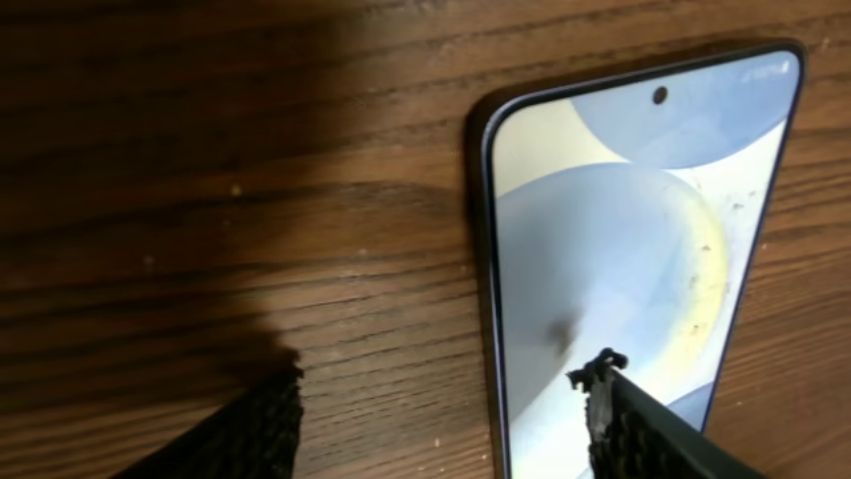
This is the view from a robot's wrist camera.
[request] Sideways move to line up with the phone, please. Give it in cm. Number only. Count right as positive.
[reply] 4.3
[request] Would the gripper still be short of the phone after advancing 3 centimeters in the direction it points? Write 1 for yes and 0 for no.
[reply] 0
